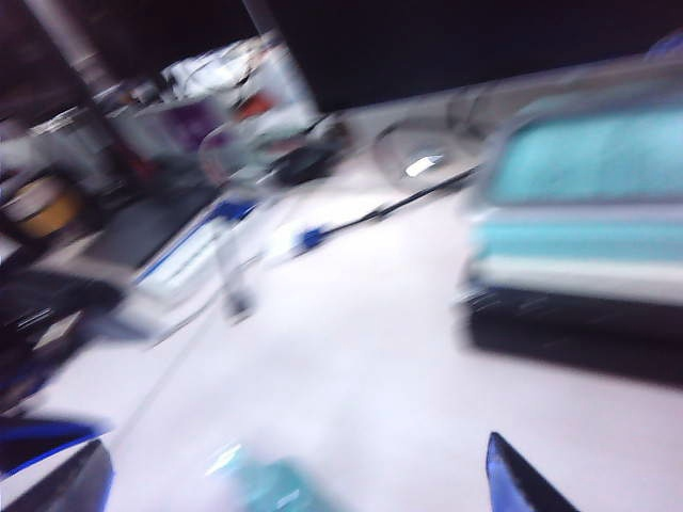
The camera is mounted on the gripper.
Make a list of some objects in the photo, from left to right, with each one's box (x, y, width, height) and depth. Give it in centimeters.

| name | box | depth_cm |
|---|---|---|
| yellow tape roll | [15, 178, 67, 60] | 93.6 |
| teal plastic object | [209, 445, 131, 67] | 36.3 |
| teal plastic object | [487, 103, 196, 102] | 34.6 |

